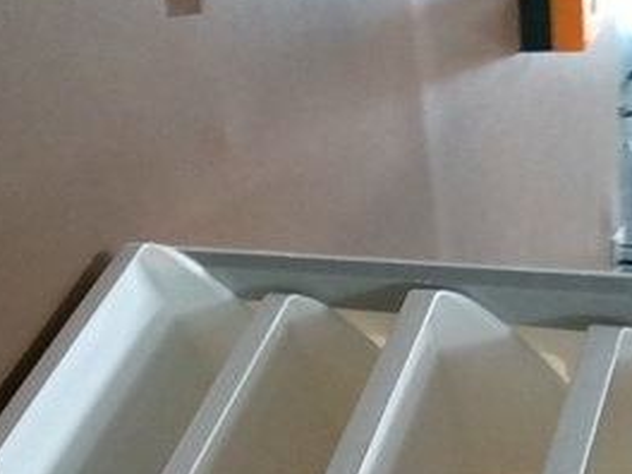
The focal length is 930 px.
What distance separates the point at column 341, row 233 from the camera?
Depth: 25.2 inches.
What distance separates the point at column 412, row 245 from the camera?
Depth: 30.0 inches.
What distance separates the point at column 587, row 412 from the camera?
Depth: 12.1 inches.
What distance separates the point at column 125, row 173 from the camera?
Depth: 17.0 inches.
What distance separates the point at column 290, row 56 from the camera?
Depth: 22.2 inches.
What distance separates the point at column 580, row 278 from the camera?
Depth: 13.5 inches.
